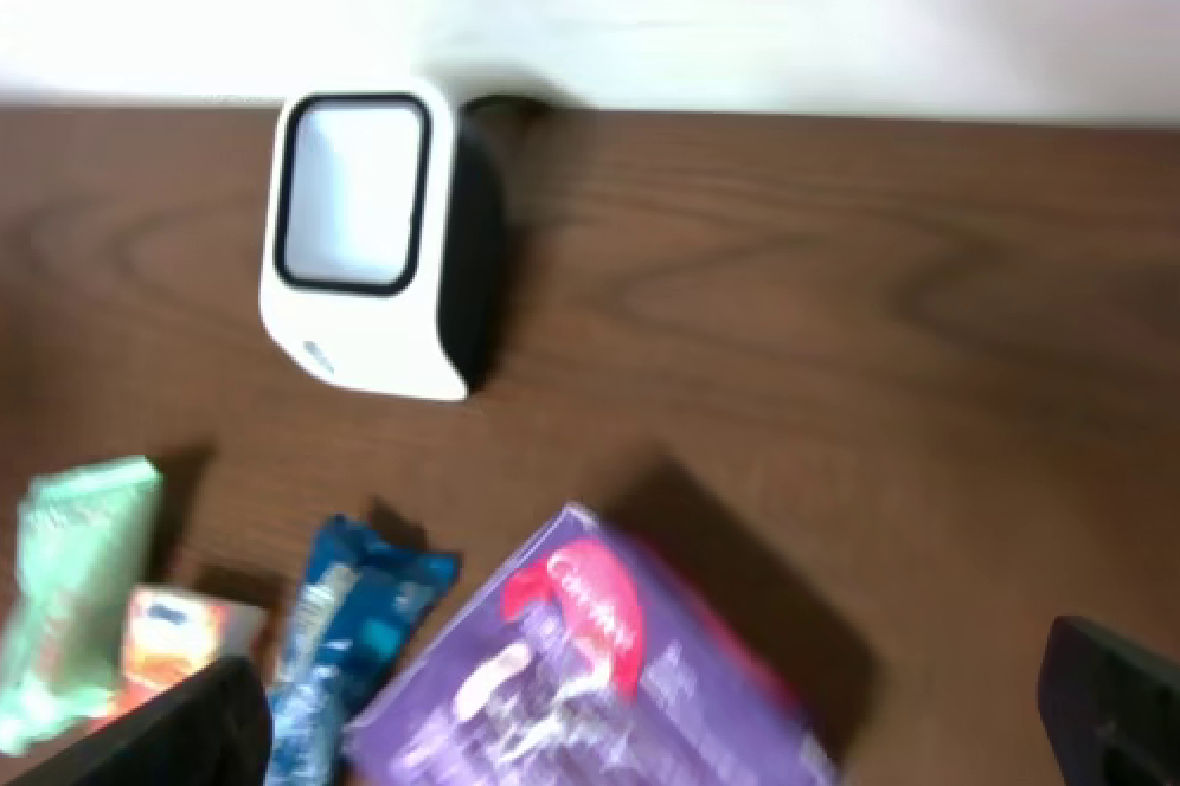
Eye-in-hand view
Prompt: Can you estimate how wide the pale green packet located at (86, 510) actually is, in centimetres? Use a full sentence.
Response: In reality, the pale green packet located at (86, 510) is 4.8 cm wide.

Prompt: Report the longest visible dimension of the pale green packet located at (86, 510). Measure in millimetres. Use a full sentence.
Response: A ruler laid along the pale green packet located at (86, 510) would read about 120 mm.

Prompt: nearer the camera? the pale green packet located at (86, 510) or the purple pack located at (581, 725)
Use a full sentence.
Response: Looking at the pale green packet located at (86, 510) and the purple pack located at (581, 725), the camera sits closer to the purple pack.

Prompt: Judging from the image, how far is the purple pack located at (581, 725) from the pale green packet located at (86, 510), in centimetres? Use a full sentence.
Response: The purple pack located at (581, 725) and the pale green packet located at (86, 510) are 26.5 cm apart.

